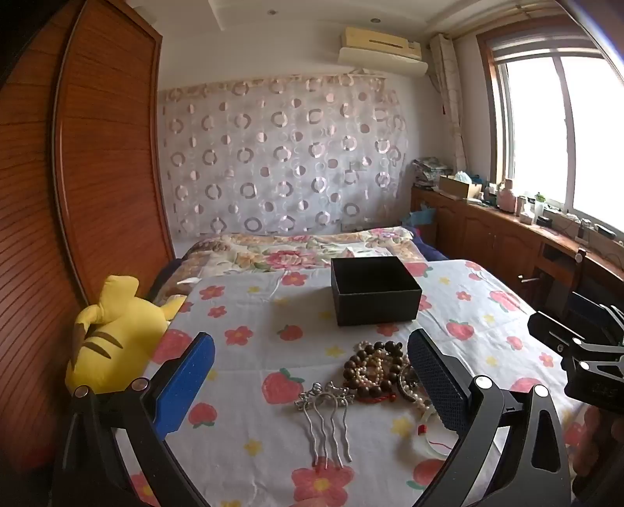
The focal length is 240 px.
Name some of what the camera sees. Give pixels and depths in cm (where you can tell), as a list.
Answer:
- wooden wardrobe (78, 176)
- silver hair comb (319, 393): 23.6 cm
- floral quilt (304, 250): 131.9 cm
- open black box (375, 293)
- yellow plush toy (113, 332): 42.8 cm

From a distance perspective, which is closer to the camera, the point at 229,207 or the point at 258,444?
the point at 258,444

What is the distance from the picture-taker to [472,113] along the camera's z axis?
1.453 meters

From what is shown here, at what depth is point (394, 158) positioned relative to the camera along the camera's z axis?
6.564 feet

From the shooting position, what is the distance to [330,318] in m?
0.364

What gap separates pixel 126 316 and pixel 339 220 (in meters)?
1.970

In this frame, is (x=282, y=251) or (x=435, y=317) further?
(x=282, y=251)

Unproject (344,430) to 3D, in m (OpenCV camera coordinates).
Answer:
(0.032, 0.163, 0.194)

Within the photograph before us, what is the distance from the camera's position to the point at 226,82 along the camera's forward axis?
153.8cm

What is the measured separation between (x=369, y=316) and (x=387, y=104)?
7.291ft

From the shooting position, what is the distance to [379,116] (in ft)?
5.981

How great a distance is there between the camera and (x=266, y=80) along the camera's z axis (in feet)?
5.223

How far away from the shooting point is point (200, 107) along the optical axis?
1591 mm

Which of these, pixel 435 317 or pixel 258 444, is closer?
pixel 258 444

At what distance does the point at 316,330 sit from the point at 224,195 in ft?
6.358

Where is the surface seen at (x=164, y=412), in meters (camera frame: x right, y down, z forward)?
(-0.048, 0.048, 0.056)

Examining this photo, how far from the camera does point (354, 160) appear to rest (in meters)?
1.989

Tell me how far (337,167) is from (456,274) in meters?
1.780
